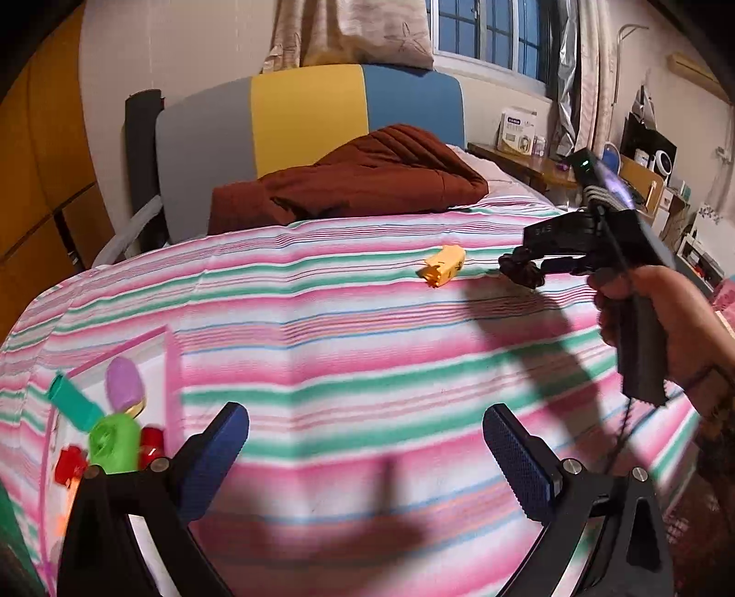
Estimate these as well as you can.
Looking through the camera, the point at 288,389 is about 0.22 m away.
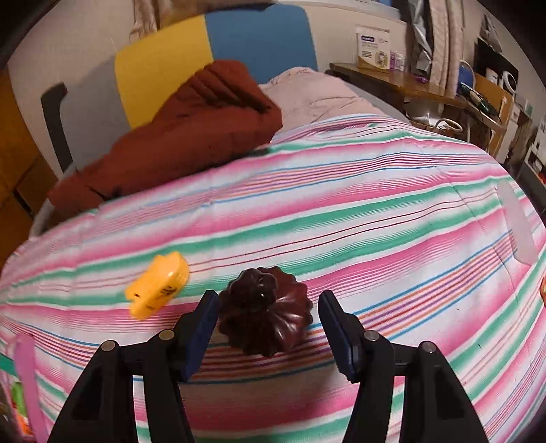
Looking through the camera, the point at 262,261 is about 0.18 m away.
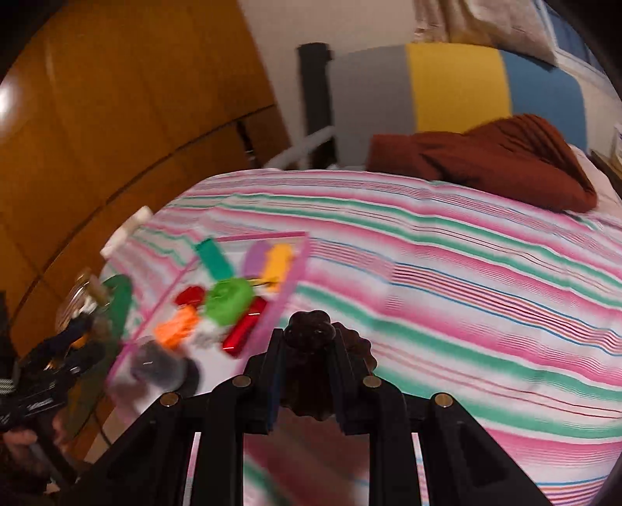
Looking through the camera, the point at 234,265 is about 0.35 m away.
